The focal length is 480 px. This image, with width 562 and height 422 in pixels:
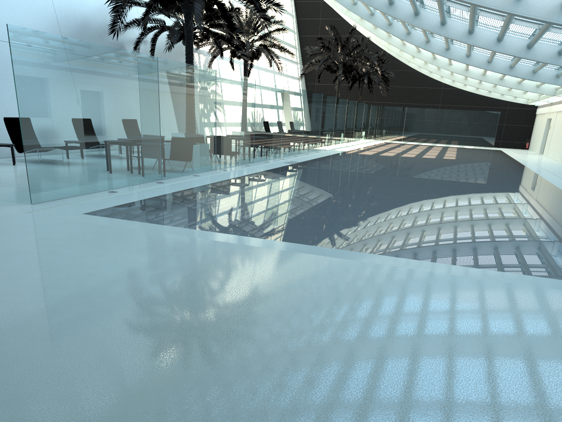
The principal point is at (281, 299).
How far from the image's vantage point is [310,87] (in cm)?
4181

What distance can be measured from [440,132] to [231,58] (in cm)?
1992

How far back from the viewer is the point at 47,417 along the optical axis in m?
2.63

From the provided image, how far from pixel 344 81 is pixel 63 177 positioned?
122 ft

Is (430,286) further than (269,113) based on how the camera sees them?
No

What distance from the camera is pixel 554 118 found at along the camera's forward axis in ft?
96.1

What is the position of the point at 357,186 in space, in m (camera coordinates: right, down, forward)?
(1.99, -2.98, 12.55)

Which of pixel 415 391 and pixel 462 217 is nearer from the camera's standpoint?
pixel 415 391

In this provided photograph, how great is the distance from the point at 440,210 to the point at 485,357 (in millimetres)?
6793

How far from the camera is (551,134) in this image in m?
29.3

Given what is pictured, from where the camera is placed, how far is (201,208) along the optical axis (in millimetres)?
8663

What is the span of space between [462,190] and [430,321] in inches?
387

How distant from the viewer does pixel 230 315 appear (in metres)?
4.07

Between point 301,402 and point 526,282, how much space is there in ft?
12.4

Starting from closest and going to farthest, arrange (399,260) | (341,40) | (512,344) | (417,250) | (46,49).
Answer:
(512,344) → (399,260) → (417,250) → (46,49) → (341,40)

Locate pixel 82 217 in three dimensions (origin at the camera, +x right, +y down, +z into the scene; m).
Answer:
(-3.07, -1.27, 7.40)

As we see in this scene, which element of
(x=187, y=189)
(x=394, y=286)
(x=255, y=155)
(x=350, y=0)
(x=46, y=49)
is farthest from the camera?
(x=350, y=0)

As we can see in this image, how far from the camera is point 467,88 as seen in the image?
37.4 metres

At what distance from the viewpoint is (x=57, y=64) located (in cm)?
801

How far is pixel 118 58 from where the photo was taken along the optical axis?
9367mm

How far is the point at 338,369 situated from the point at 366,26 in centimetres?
2957

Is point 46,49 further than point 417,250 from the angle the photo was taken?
Yes

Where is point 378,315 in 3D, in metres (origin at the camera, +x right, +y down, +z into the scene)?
(0.87, 0.14, 4.24)
